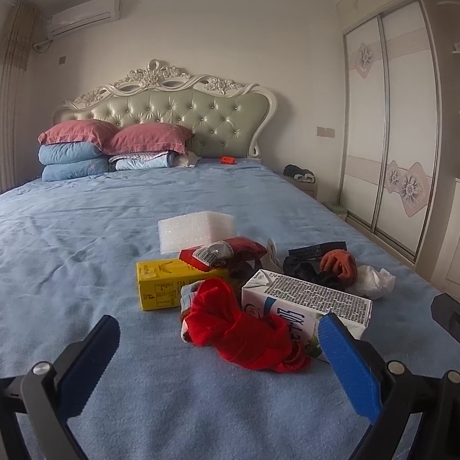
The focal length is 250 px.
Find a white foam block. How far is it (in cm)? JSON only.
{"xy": [196, 230], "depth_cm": 29.9}
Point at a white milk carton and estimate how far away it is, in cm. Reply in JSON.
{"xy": [305, 304], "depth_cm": 17.9}
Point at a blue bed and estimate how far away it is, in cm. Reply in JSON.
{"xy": [18, 268], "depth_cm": 32.0}
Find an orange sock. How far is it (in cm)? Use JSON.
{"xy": [339, 262], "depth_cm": 26.3}
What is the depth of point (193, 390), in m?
0.162
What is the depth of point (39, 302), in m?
0.250
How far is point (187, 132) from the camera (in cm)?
178.8
